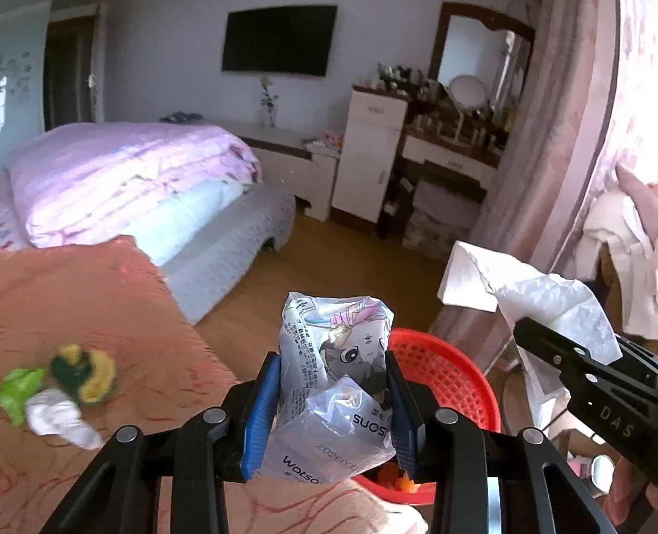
How far away does the surface at x=296, y=35 sit from the point where this was shot? In feet, please.

5.0

From where this photo was taken, how far away is the surface at x=368, y=113? In feet, please.

4.3

How much depth separates the surface at x=421, y=171 from the surface at x=232, y=102? In feet, please.

1.5

What's the distance from my viewpoint to the surface at x=300, y=265? In feet, please.

4.4

